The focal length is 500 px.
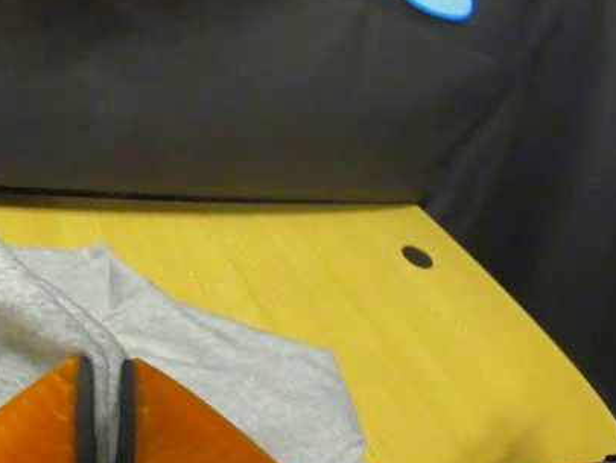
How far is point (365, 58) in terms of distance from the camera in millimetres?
511

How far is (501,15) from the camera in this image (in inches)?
23.67

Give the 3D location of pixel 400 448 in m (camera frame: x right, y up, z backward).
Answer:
(0.098, -0.207, -0.380)

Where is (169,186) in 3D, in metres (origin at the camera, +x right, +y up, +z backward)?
(-0.151, 0.055, -0.513)

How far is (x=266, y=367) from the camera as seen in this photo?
37.4 centimetres

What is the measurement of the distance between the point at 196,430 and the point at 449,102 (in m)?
0.650

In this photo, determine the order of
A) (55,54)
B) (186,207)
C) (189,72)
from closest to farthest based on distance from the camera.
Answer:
(55,54)
(189,72)
(186,207)

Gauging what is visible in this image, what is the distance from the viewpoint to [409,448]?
38.4 centimetres

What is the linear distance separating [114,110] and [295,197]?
291 mm

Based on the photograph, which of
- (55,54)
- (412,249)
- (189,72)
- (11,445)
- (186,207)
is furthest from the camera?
(412,249)

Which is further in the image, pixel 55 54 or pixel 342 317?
pixel 342 317

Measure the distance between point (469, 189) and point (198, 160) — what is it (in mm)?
556

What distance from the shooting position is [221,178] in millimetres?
541

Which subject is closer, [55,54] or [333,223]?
[55,54]

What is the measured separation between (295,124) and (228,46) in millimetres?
137

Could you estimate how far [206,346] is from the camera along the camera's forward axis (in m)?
0.367

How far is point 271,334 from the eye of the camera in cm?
42.2

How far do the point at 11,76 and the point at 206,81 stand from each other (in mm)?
185

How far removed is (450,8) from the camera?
1.763ft

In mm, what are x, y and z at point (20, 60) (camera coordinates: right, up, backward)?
(-226, 157, -318)

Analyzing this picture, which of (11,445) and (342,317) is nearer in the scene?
(11,445)

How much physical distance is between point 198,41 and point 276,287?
283 millimetres

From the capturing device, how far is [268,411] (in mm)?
329
